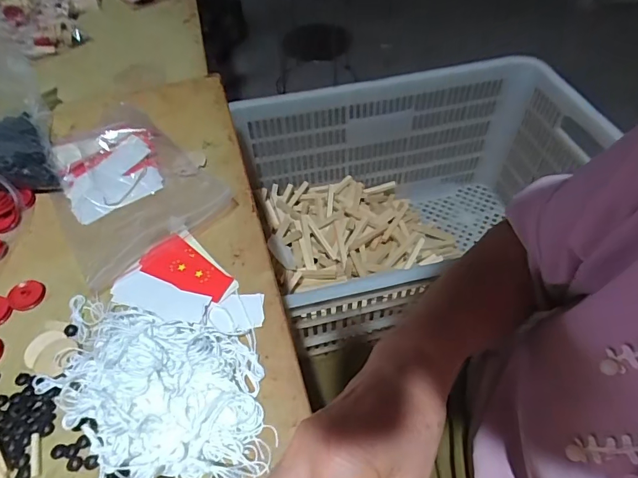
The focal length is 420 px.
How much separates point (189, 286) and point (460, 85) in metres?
0.590

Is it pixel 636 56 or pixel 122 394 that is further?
pixel 636 56

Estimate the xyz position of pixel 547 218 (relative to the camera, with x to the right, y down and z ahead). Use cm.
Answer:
(17.7, -1.6, 31.7)

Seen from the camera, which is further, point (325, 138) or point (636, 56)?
point (636, 56)

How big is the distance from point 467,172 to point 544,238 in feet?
2.095

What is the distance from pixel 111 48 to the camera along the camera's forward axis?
0.644 m

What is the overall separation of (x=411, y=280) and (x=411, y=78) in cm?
36.9

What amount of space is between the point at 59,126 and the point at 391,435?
1.762 feet

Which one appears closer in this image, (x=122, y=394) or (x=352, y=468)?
(x=352, y=468)

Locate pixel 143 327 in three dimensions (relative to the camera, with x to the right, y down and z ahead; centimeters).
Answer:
(-14.3, 7.3, 34.8)

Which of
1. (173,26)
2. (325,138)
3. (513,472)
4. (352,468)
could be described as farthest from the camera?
(325,138)

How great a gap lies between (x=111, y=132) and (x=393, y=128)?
495 mm

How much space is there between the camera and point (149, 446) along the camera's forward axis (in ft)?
0.971

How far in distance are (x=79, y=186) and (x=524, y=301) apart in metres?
0.451

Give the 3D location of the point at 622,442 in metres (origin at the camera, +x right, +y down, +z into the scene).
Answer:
(0.179, 0.120, 0.242)

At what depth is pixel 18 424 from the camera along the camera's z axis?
1.059 ft

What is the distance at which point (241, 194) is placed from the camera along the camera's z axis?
442 millimetres

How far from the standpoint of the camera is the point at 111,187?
450 mm

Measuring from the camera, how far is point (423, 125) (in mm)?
793

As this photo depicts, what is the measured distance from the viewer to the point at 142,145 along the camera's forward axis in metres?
0.474

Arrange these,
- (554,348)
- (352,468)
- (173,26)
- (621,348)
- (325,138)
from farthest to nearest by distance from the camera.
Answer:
(325,138) > (173,26) > (554,348) > (621,348) > (352,468)

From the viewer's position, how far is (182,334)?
344 mm

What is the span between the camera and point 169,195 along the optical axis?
0.436 metres
